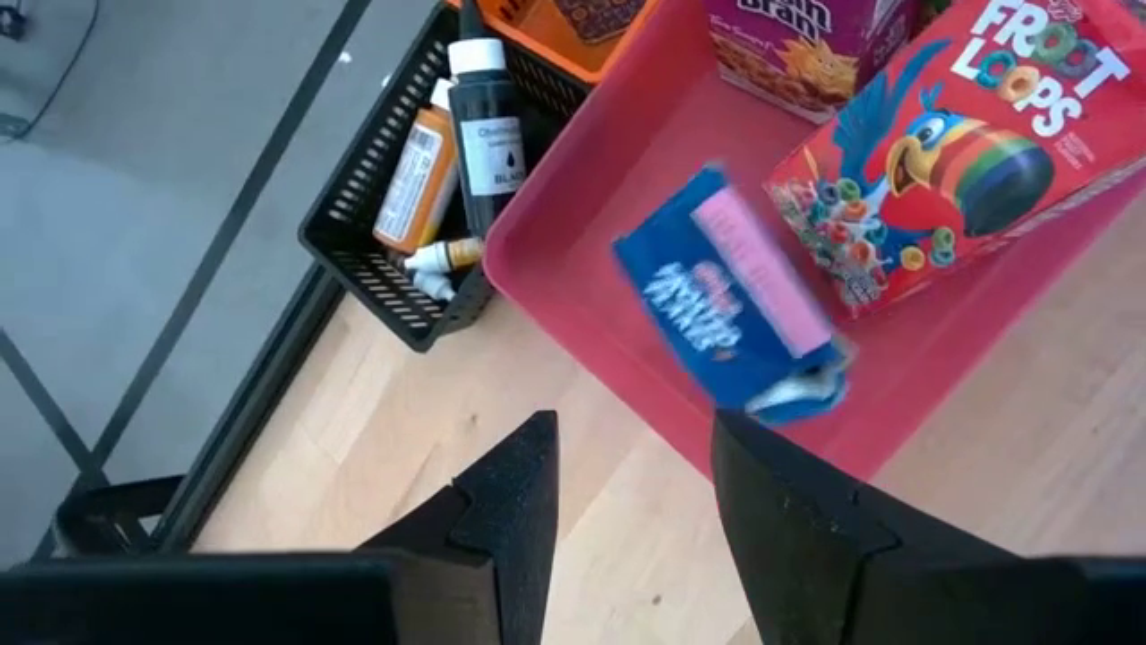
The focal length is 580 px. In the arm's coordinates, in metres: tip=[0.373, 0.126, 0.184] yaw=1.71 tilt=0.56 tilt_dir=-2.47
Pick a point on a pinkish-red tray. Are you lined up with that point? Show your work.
Pinkish-red tray: at (591, 307)
Spot straight below the gripper: (716, 412)
Error right in the picture ≈ -0.064 m
Error up in the picture ≈ 0.056 m
Picture right, in the arm's axes = (cos(yaw), sin(yaw)) = (cos(1.71), sin(1.71)) = (-0.139, 0.990)
Picture up, in the arm's axes = (-sin(yaw), cos(yaw)) = (-0.990, -0.139)
Move = error right · picture right + error up · picture up = -0.064 · (-0.139, 0.990) + 0.056 · (-0.990, -0.139) = (-0.047, -0.071) m
New position = tip + move = (0.373, 0.126) + (-0.047, -0.071) = (0.326, 0.055) m
Distance to move = √((-0.047)² + (-0.071)²) = 0.085 m
Lined up (within 0.02 m)? 0.085 ≥ 0.02, so no
